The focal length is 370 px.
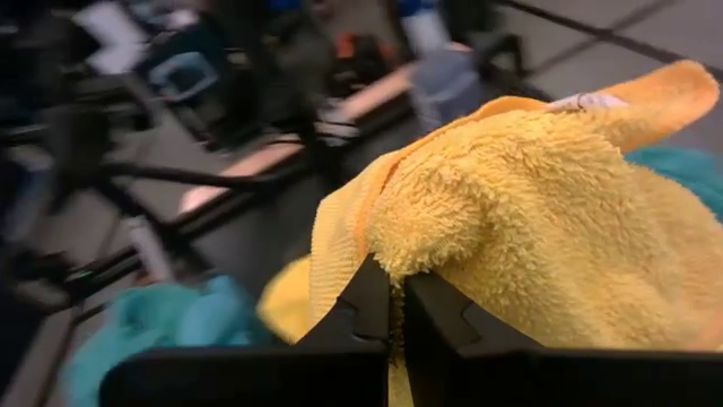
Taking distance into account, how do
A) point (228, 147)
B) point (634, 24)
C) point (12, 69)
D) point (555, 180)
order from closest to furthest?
point (555, 180), point (12, 69), point (634, 24), point (228, 147)

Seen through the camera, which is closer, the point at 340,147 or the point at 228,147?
the point at 340,147

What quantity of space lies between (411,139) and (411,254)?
0.618 m

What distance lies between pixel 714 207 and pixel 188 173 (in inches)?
29.67

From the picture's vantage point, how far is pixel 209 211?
2.582ft

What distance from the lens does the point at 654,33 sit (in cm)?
190.4

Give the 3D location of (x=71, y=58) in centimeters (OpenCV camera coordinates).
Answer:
(-25.8, -13.1, 32.0)

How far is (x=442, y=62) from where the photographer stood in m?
0.532

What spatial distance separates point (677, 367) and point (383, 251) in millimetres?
65

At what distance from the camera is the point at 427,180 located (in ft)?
0.311

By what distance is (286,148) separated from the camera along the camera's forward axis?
82.2cm

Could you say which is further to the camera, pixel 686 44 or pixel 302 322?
pixel 686 44

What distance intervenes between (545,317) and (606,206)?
1.26 inches

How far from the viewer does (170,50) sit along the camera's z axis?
2.363 m

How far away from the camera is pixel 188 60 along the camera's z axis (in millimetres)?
2392

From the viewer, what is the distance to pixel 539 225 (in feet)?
0.294

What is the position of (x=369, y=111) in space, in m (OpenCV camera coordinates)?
(0.018, -0.204, 0.789)

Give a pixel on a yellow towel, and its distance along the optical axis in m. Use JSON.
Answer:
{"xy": [531, 193], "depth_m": 0.091}
